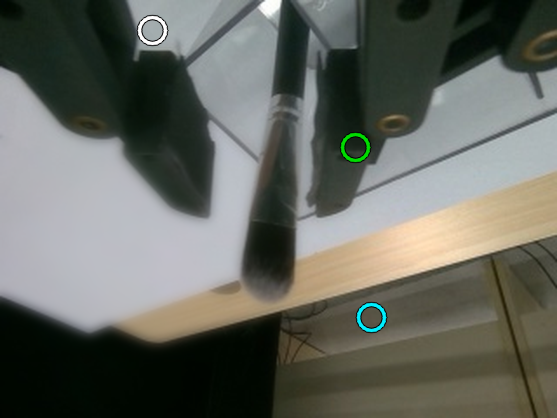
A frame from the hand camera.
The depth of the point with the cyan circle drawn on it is 178.0 centimetres.
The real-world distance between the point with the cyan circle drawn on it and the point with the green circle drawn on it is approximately 183.7 centimetres.
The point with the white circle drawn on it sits 19.4 centimetres from the camera.
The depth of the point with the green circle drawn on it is 7.6 centimetres.
